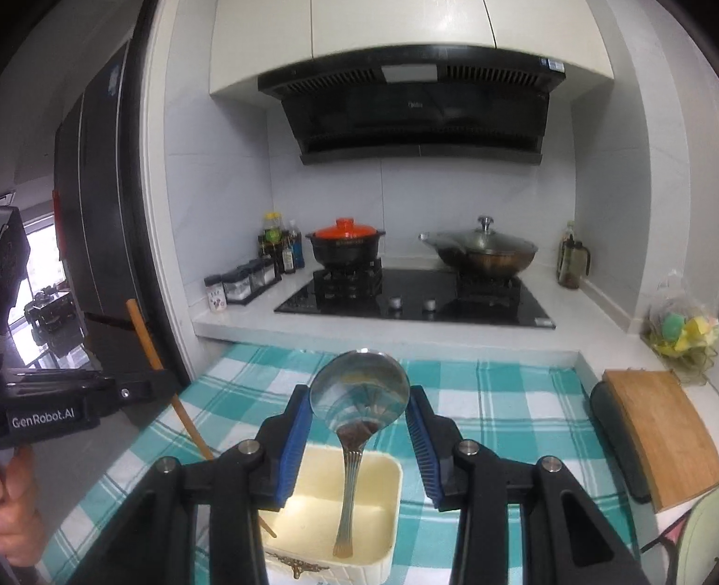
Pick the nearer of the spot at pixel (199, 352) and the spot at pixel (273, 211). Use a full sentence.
Comparing the spot at pixel (199, 352) and the spot at pixel (273, 211), the smaller distance from the camera belongs to the spot at pixel (199, 352).
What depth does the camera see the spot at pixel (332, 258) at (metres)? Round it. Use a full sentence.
The image puts the spot at pixel (332, 258) at a depth of 0.84 m.
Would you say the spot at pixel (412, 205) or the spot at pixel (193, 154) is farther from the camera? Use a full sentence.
Looking at the spot at pixel (412, 205) and the spot at pixel (193, 154), the one further back is the spot at pixel (412, 205).
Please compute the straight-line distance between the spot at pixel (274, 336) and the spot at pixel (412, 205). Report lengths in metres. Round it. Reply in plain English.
Straight-line distance, the spot at pixel (274, 336) to the spot at pixel (412, 205): 0.71 m.
